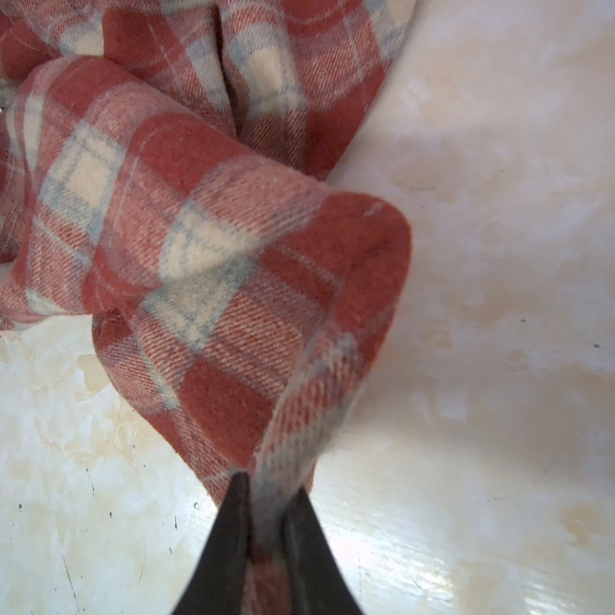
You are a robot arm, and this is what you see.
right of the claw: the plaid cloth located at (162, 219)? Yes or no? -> no
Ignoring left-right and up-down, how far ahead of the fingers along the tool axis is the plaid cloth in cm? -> about 6.6 centimetres
